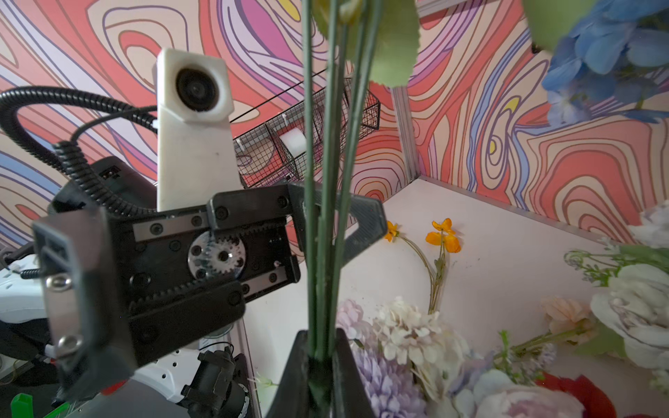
<question>Please compute the straight-line distance between the stems near column 321, row 275 and pixel column 172, row 275. Tell me briefly.</question>
<answer>Straight line: 4 inches.</answer>
<question>Please compute the straight-line distance between pixel column 290, row 143 and pixel column 305, row 383. Tell me briefly.</question>
<answer>Straight line: 19 inches.</answer>
<question>Please compute the straight-line distance between pixel column 100, row 164 and pixel column 438, row 84. Tell me briefly.</question>
<answer>Straight line: 29 inches.</answer>
<question>Please compute the straight-line distance between pixel column 248, row 385 and pixel column 572, row 38. Tell me briefly.</question>
<answer>Straight line: 26 inches.</answer>
<question>Work out how far the stems near column 321, row 275 is from the camera's viewpoint. Answer in a sentence.</question>
<answer>The depth is 3 inches.</answer>
<question>Pixel column 438, row 84 and pixel column 100, row 164: which of them is farther from the lens? Answer in a sentence.</question>
<answer>My answer is pixel column 438, row 84.</answer>
<question>How far into the scene is pixel column 248, row 385, counting from the camera? Tell me briefly.</question>
<answer>20 inches or so.</answer>
